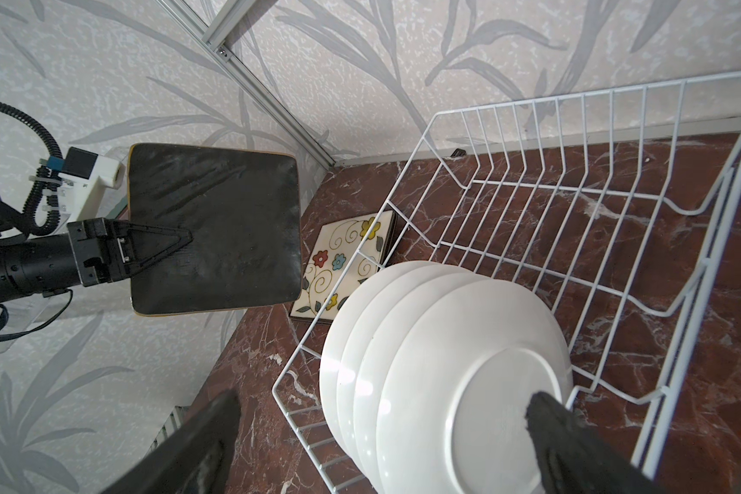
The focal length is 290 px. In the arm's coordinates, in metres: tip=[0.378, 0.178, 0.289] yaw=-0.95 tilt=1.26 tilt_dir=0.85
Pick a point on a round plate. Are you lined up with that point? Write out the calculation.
Round plate: at (489, 317)
Where the gripper would land if lowered straight down: (550, 469)
Offset right in the image ≈ 0.014 m, after correcting for the viewing angle (in raw pixels, the point is left of the landing spot)
Offset up in the image ≈ 0.078 m
Image right, in the arm's axes = (cos(yaw), sin(yaw)) = (cos(-0.95), sin(-0.95)) = (0.582, -0.813)
Image up, in the arm's axes = (-sin(yaw), cos(yaw)) = (0.813, 0.582)
Move = offset right * image right + offset up * image up = 0.014 * (0.582, -0.813) + 0.078 * (0.813, 0.582) = (0.072, 0.034) m
Target = tip + move = (0.378, 0.178) + (0.072, 0.034) = (0.450, 0.212) m
Length of the move = sqrt(0.072^2 + 0.034^2) = 0.080 m
Lined up (within 0.02 m)? 0.080 >= 0.02, so no
